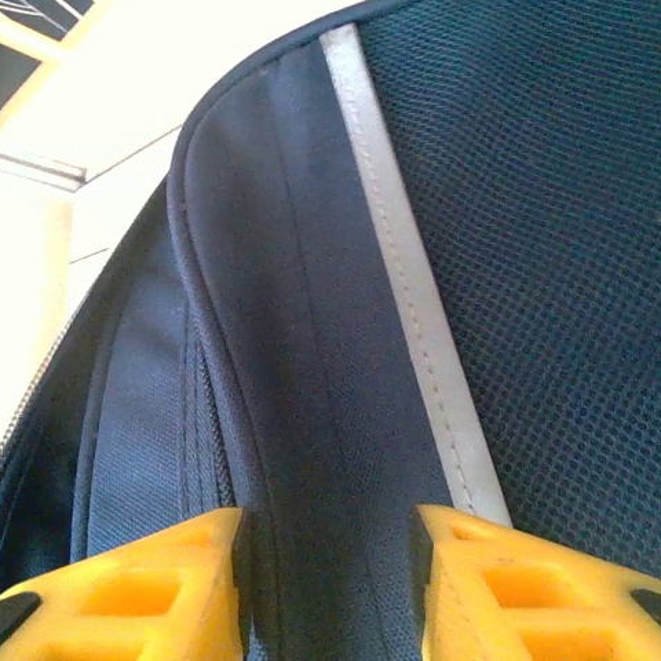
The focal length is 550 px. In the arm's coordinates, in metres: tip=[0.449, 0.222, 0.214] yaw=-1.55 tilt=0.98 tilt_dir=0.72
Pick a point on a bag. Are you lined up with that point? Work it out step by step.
Bag: at (428, 198)
Going straight down, the gripper lands at: (511, 508)
Error right in the picture ≈ -0.004 m
Error up in the picture ≈ 0.080 m
Picture right, in the arm's axes = (cos(yaw), sin(yaw)) = (cos(-1.55), sin(-1.55)) = (0.021, -1.000)
Picture up, in the arm's axes = (-sin(yaw), cos(yaw)) = (1.000, 0.021)
Move = error right × picture right + error up × picture up = -0.004 × (0.021, -1.000) + 0.080 × (1.000, 0.021) = (0.080, 0.006) m
Goal = tip + move = (0.449, 0.222) + (0.080, 0.006) = (0.529, 0.228) m
Distance to move = √(0.080² + 0.006²) = 0.080 m
Lined up (within 0.02 m)? 0.080 ≥ 0.02, so no
